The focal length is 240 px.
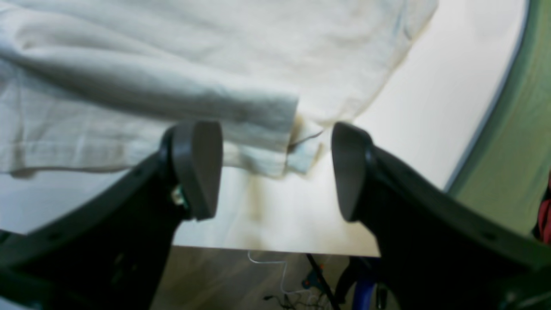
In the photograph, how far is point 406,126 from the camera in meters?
0.201

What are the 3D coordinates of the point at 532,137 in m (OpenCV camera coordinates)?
(0.270, -0.019, 0.244)

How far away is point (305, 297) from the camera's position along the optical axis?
132.4 cm

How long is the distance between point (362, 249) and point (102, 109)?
0.249 meters

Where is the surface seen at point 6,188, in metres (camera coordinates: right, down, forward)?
(-0.161, 0.020, 0.137)

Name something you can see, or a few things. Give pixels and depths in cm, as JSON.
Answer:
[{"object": "table", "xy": [430, 120], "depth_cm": 20.5}, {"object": "t-shirt", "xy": [172, 64], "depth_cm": 13.2}]

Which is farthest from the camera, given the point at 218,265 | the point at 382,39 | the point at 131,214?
the point at 218,265

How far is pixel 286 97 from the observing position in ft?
0.453

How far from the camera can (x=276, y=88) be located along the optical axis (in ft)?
0.455

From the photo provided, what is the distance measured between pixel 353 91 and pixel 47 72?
7.13 inches

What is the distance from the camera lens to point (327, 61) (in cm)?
16.1

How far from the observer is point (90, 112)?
133mm

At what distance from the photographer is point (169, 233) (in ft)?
0.276

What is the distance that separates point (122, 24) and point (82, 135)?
0.218 ft

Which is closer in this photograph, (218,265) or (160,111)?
(160,111)

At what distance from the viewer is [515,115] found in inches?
8.79

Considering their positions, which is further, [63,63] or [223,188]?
[223,188]

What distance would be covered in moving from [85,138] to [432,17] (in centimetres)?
24.6
